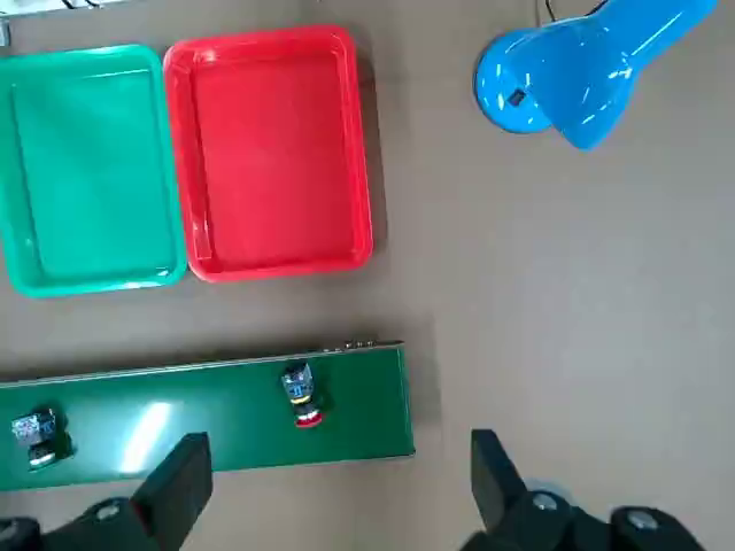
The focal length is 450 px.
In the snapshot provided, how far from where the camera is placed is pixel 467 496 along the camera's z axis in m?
0.684

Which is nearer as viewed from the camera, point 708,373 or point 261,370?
point 261,370

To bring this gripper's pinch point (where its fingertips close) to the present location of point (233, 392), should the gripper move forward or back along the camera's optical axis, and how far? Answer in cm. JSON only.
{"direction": "forward", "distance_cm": 45.1}

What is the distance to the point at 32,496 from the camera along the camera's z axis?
69.8 cm

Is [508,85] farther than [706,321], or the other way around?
[706,321]

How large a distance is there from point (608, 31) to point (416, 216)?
1.162ft

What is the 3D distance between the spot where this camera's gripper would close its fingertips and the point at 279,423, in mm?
489

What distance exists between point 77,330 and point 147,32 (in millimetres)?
450

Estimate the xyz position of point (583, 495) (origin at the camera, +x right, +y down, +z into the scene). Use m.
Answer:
(0.332, 0.336, 0.680)

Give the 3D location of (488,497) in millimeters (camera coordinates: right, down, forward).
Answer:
(32, 59, 118)

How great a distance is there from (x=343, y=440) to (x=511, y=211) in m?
0.400

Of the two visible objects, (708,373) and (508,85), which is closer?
(508,85)

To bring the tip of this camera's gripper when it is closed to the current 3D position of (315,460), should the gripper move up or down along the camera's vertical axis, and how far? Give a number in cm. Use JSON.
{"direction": "down", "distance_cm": 19.8}

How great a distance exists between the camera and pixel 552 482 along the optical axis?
67.9cm

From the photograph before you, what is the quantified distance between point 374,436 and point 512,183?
40.7 centimetres

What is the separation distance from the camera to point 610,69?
327 mm

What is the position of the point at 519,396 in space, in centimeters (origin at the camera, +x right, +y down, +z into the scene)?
(22.7, 17.9, 66.7)

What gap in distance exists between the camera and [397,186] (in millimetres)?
641

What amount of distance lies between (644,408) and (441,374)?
312 millimetres

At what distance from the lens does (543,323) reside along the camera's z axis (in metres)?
0.656

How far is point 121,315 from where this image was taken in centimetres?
66.8

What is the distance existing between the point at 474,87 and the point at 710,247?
41.3 cm

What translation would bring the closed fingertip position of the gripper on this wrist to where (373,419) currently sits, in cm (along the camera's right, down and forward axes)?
(1.5, 13.9, 44.9)

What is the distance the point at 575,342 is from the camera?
658 mm

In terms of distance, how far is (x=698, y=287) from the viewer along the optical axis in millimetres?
646
